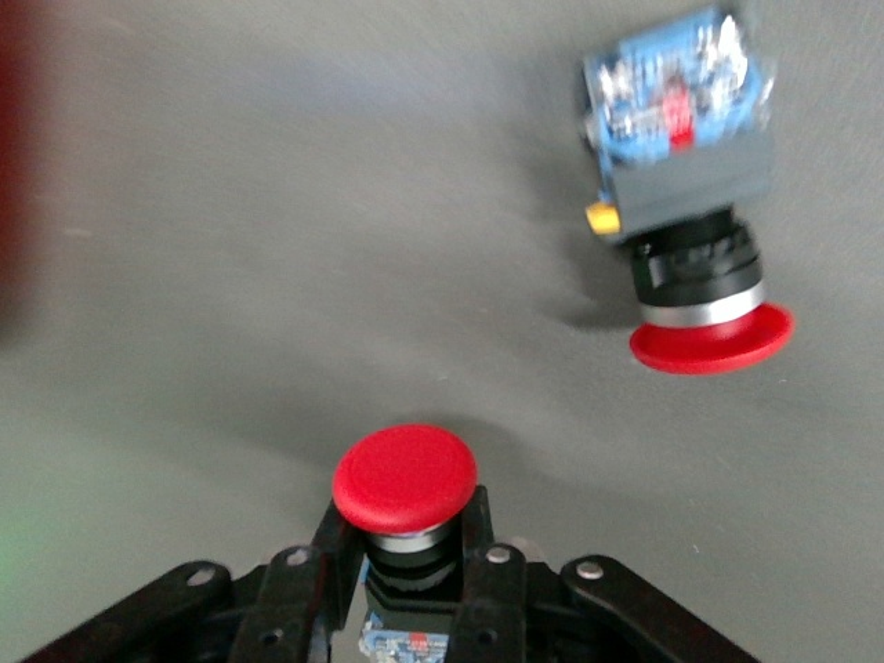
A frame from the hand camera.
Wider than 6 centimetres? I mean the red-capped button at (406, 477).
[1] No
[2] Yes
1
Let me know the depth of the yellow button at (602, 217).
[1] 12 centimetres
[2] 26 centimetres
1
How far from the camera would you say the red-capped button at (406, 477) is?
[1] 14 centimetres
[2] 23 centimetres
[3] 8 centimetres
1
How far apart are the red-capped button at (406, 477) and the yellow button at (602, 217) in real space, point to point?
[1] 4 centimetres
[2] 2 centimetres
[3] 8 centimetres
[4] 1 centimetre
3
